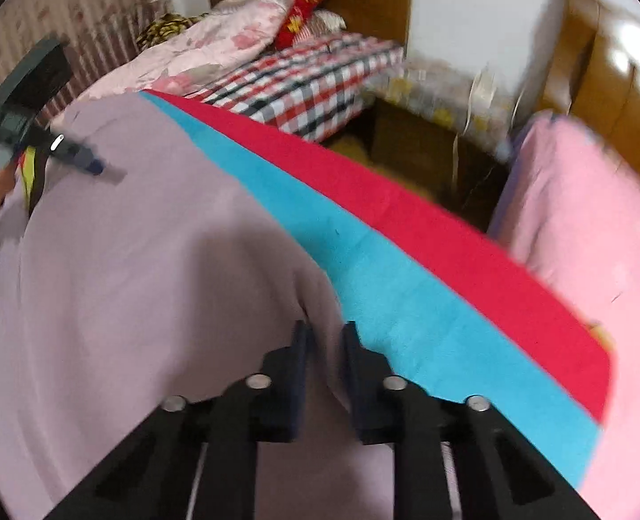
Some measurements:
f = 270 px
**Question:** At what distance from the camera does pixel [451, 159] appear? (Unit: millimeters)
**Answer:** The scene depth at pixel [451, 159] is 850 mm.

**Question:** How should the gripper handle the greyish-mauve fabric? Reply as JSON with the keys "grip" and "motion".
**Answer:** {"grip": "pinch a fold of the cloth gently between the jaws", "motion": "move slowly and keep the cloth from snagging"}

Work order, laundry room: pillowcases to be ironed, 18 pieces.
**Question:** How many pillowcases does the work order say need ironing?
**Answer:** The work order says 18 pillowcases need ironing.

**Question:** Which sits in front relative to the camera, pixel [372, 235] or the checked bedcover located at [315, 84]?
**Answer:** Measured from the camera, the closer of pixel [372, 235] and the checked bedcover located at [315, 84] is pixel [372, 235].

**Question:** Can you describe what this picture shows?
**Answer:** A black gripper is at a greyish-mauve cloth with red and blue fabric beside it, in a room with bedding and wooden furniture, while another dark device is visible at the left.

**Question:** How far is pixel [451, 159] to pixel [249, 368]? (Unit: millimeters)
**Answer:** distance from pixel [451, 159] to pixel [249, 368] is roughly 969 mm

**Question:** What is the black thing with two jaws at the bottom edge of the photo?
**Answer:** A gripper

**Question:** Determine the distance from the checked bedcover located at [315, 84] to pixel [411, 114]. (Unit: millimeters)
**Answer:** The checked bedcover located at [315, 84] and pixel [411, 114] sit about 350 mm from each other.

